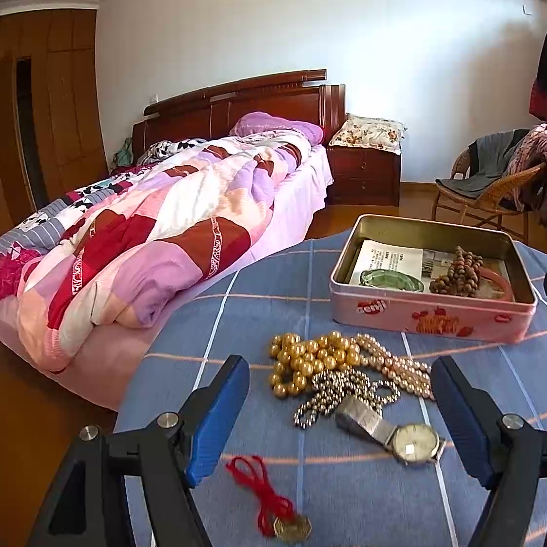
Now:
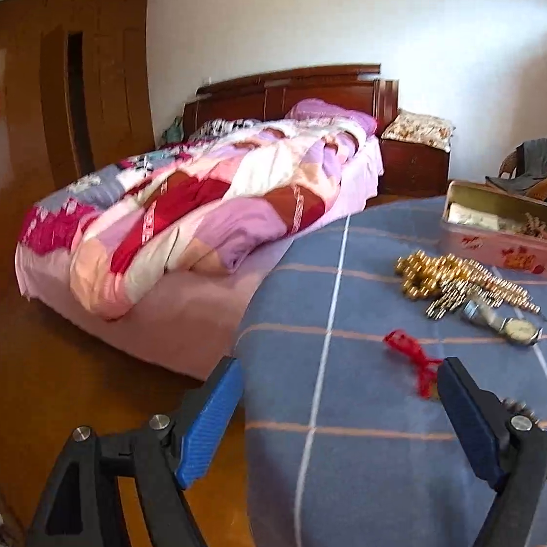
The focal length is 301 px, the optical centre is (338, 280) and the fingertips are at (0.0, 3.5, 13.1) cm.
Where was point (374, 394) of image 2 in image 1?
[212, 529]
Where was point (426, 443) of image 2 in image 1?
out of view
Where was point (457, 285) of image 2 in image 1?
[334, 380]
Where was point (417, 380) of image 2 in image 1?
[260, 517]
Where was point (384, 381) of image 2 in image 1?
[225, 514]
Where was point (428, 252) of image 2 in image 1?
[311, 326]
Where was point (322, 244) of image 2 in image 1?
[198, 318]
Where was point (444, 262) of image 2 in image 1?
[325, 343]
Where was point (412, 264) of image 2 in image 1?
[282, 352]
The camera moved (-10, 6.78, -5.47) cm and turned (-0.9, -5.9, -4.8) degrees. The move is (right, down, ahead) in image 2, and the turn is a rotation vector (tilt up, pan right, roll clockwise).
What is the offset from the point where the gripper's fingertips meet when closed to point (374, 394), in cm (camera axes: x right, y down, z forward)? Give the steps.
In image 1: (212, 529)
Lens distortion: too large to triangulate
Depth ~ 18.9 cm
Right of the camera ~ 2.4 cm
Down from the camera ~ 7.5 cm
Offset = (right, down, depth) - fingertips = (2.4, 7.5, 18.9) - (0.0, 3.5, 13.1) = (2.4, 4.0, 5.8) cm
Is that point where the fingertips would close? no
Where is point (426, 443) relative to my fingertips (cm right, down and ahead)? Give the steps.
In image 1: out of view, so can't triangulate
Depth ~ 15.5 cm
Right of the camera ~ 5.2 cm
Down from the camera ~ 9.7 cm
Offset = (right, down, depth) - fingertips = (5.2, 9.7, 15.5) - (0.0, 3.5, 13.1) = (5.2, 6.2, 2.4) cm
Is that point where the fingertips would close? no
